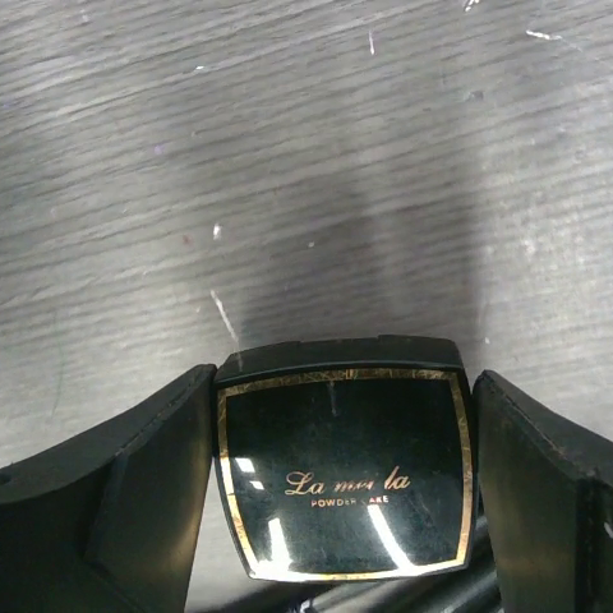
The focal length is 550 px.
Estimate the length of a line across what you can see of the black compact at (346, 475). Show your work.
Physical size ≈ 6.3 cm
Opposite edges: (341, 341), (350, 580)
Size in pixels = √((350 − 341)² + (580 − 341)²) = 239 px
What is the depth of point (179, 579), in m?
0.106
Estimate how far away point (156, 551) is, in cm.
9.4
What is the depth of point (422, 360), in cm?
12.8
